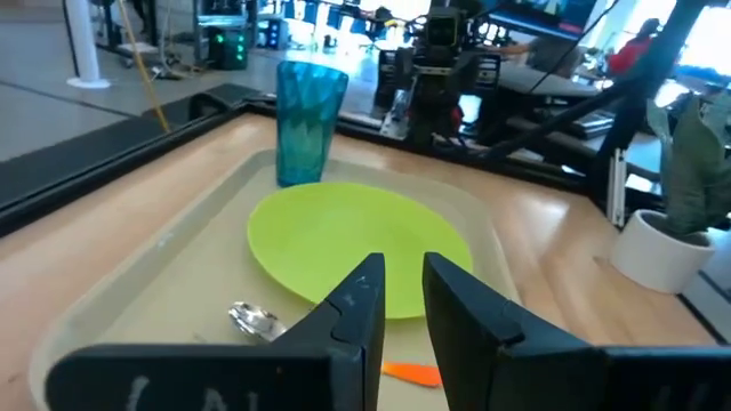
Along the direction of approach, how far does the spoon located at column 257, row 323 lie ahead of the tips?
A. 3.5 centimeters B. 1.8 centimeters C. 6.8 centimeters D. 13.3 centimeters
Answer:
D
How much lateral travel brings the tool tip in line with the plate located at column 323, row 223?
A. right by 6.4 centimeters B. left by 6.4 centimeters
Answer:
B
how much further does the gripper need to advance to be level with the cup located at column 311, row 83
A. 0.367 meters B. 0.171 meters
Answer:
A
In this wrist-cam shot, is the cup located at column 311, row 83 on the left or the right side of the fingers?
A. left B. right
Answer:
A
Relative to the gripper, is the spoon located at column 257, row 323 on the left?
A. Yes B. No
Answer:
A
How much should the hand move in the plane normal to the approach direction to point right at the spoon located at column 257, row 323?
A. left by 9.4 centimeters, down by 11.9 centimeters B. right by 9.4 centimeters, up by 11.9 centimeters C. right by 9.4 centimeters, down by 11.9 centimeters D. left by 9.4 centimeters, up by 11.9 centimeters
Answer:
A
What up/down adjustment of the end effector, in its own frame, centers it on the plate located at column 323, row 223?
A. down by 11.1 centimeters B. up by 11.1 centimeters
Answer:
A
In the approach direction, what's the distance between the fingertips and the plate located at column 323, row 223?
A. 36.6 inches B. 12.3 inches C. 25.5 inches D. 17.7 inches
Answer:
B
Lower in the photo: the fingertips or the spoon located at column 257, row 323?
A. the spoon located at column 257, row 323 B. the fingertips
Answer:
A
